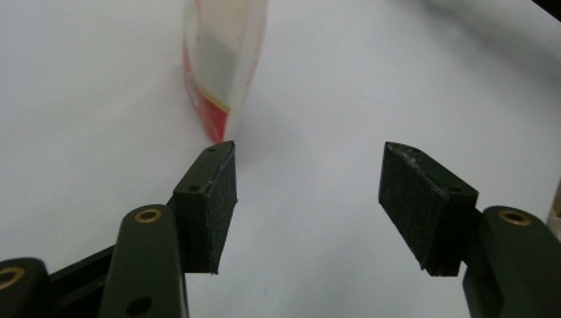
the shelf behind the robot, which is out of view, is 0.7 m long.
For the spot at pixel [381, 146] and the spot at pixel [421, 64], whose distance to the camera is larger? the spot at pixel [421, 64]
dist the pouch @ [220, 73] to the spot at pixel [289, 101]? roughly 118 mm
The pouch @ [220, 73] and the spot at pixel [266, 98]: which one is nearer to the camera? the pouch @ [220, 73]
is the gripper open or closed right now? it's open
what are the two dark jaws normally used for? gripping and picking things up
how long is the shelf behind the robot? the shelf behind the robot is 0.7 m long.
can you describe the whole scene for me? two dark gripper fingers with textured pads reach in from the bottom over a plain white surface. a blurry white and red item that looks like a packet or pouch is near the top, left of the middle. there's a soft shadow at the upper right and a bit of something brownish at the right edge.
